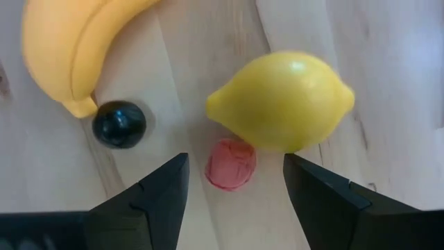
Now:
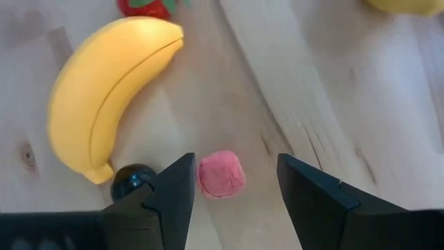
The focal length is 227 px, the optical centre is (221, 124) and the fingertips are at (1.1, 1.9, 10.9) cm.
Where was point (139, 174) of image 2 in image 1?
[125, 110]
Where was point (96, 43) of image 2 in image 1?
out of view
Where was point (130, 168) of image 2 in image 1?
[115, 104]
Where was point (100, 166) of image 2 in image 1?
[82, 98]
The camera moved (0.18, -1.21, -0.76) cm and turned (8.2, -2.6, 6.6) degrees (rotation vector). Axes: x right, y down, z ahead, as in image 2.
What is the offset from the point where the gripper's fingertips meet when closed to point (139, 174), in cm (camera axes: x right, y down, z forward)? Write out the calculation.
Match in image 1: (125, 110)
Lens distortion: small
Without the rotation = (125, 110) rotated by (-8.2, 2.6, -6.6) degrees = (137, 153)
Disparity in y = 153 - 174 = -21 px
Pixels from centre = 153 - 124 = 29 px
Depth = (focal length * move down - pixels from centre * move ahead) / disparity = (227 * (-1.21) - 29 * (-0.76)) / (-21) = (-274.67 - (-22.04)) / (-21) = -252.63 / (-21) = 12.0 cm
Right of the camera = (x - centre x) * depth / focal length = (139 - 221) * 12.0 / 227 = -4.3 cm
Down from the camera = (y - centre y) * depth / focal length = (174 - 124) * 12.0 / 227 = 2.6 cm
Offset = (right, down, depth) - fingertips = (-4.3, 2.6, 12.0) - (1.1, 1.9, 10.9) = (-5.4, 0.7, 1.1) cm
Would closing now pinch that exact spot? no
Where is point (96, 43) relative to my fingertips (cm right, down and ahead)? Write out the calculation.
Match in image 1: out of view, so can't triangulate
Estimated depth: about 10.6 cm
Right of the camera = (x - centre x) * depth / focal length = (96 - 221) * 10.6 / 227 = -5.8 cm
Down from the camera = (y - centre y) * depth / focal length = (43 - 124) * 10.6 / 227 = -3.8 cm
Offset = (right, down, depth) - fingertips = (-5.8, -3.8, 10.6) - (1.1, 1.9, 10.9) = (-6.9, -5.7, -0.3) cm
Would closing now pinch that exact spot? no
